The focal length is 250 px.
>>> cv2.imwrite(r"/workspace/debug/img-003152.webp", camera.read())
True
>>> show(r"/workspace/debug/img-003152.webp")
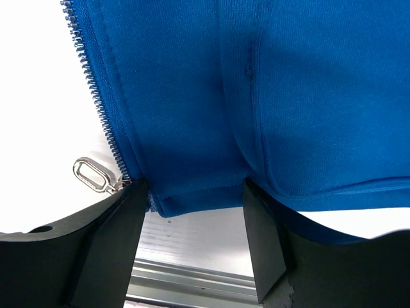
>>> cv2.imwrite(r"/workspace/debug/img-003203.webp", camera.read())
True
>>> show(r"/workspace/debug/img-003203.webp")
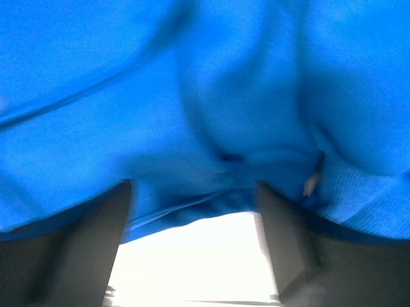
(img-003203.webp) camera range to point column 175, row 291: 22.9 cm
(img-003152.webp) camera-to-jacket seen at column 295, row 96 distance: 12.2 cm
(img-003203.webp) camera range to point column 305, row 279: 7.5 cm
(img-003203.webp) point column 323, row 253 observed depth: 6.3 cm
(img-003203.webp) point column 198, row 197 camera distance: 18.3 cm
